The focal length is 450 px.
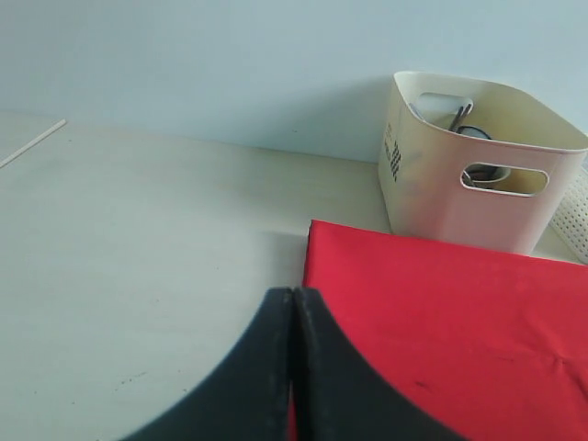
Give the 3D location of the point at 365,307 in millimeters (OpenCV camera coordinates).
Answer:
(63, 92, 389)

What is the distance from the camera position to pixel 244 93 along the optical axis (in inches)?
25.13

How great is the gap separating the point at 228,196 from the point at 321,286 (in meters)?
0.199

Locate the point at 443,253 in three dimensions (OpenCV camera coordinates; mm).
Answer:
(153, 54, 460)

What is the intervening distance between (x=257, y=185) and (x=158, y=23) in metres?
0.248

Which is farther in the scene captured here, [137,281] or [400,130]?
[400,130]

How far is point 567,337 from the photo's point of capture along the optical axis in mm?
384

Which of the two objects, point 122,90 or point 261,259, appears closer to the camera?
point 261,259

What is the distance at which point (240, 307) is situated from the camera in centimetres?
39.1

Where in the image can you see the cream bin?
(479, 164)

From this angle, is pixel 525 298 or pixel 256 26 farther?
pixel 256 26

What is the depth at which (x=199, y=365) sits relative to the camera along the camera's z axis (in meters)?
0.334

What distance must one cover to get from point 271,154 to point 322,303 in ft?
1.905

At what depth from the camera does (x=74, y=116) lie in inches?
26.84

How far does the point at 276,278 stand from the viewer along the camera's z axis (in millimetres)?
428

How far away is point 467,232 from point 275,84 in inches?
12.76

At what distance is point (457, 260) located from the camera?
45.4cm

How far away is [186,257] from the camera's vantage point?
0.441 m
